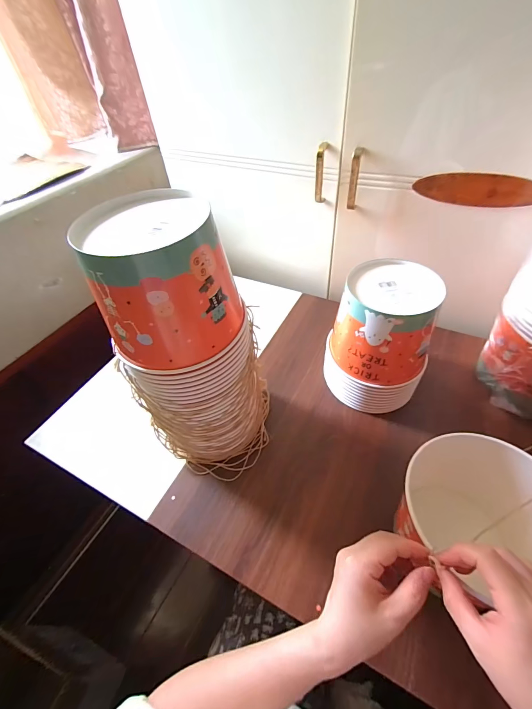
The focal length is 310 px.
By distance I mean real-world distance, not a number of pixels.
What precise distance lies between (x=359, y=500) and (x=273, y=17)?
1.015m

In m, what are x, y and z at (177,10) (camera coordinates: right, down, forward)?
(-0.187, -0.729, 0.657)

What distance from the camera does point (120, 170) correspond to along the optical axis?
2.835 ft

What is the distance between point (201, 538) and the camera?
1.403 ft

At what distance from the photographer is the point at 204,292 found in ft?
0.997

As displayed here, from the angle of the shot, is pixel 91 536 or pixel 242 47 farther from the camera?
pixel 91 536

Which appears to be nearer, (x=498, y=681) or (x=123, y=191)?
(x=498, y=681)

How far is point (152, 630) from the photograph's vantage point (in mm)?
1025

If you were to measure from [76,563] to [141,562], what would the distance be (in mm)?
211

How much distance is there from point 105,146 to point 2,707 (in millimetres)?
1417

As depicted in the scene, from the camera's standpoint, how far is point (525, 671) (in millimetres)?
202

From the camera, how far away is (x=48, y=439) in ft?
1.898

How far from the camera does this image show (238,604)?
1.816ft

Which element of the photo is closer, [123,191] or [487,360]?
[487,360]

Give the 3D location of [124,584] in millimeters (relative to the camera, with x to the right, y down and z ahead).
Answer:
(-481, 782, 1053)

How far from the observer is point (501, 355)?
0.511 meters

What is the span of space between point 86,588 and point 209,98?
147.0 centimetres

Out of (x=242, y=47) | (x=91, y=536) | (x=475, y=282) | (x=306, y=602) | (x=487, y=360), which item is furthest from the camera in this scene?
(x=91, y=536)

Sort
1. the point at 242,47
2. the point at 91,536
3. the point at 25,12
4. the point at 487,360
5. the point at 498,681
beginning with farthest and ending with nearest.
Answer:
1. the point at 91,536
2. the point at 25,12
3. the point at 242,47
4. the point at 487,360
5. the point at 498,681

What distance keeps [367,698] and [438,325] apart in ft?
2.226

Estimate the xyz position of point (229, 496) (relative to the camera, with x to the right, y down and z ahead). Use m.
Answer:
(-0.054, 0.212, 0.464)

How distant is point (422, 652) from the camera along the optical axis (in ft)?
1.115

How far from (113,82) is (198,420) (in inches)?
38.66
